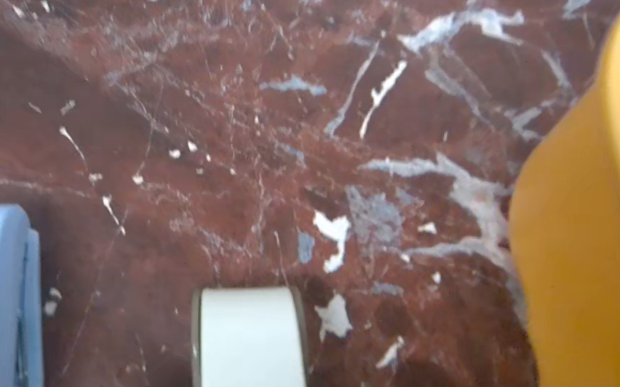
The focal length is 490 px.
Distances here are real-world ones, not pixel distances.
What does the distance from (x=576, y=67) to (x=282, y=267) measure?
118mm

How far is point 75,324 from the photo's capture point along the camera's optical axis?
13.4 cm

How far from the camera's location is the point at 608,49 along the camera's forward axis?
0.108m

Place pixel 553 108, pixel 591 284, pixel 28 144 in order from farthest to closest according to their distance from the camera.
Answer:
pixel 553 108 > pixel 28 144 > pixel 591 284

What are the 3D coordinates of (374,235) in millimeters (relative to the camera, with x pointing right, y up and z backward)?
(17, -11, -159)

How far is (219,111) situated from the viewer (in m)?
0.165

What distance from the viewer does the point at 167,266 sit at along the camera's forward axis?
145 millimetres

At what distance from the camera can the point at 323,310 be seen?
14.8 centimetres

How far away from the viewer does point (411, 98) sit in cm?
17.7

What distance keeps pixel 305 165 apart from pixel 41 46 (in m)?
0.106

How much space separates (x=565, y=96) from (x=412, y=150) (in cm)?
5.3

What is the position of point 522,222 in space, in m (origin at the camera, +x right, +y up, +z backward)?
(0.053, -0.007, -0.149)

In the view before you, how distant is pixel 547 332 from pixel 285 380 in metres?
0.067

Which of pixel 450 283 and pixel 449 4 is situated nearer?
pixel 450 283

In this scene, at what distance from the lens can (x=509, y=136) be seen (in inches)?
6.97

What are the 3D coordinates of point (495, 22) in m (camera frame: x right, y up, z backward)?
(0.062, 0.057, -0.193)

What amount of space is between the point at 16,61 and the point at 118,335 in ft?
0.339

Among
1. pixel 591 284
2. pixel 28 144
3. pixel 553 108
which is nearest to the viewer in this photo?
pixel 591 284

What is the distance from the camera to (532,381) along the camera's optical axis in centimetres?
15.1

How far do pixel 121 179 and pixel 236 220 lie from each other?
0.131 ft

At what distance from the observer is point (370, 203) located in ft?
0.532
